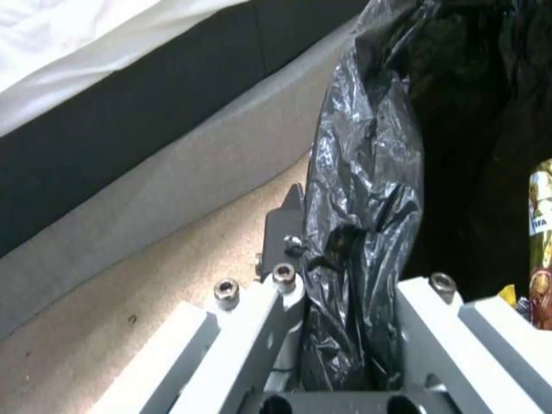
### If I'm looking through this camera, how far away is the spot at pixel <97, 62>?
Roughly 379 mm from the viewpoint.

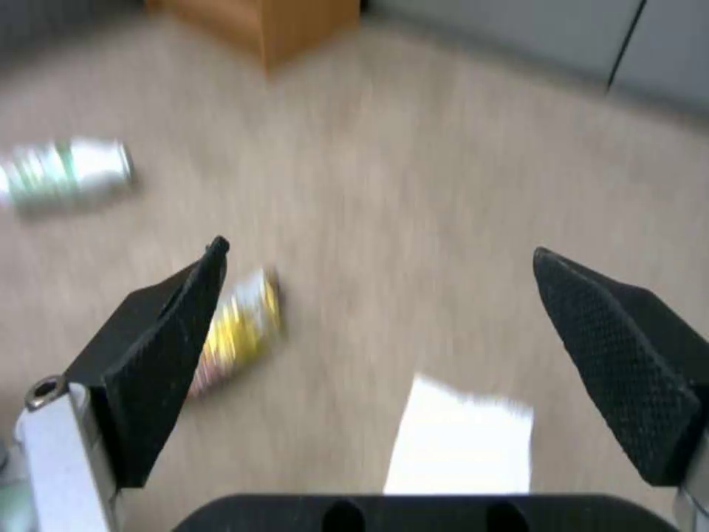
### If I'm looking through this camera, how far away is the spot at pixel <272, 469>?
Roughly 265 mm from the viewpoint.

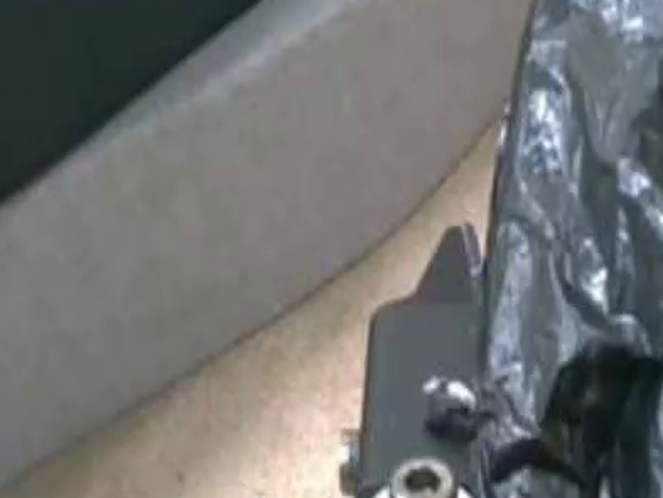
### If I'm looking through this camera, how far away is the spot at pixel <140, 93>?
Roughly 538 mm from the viewpoint.

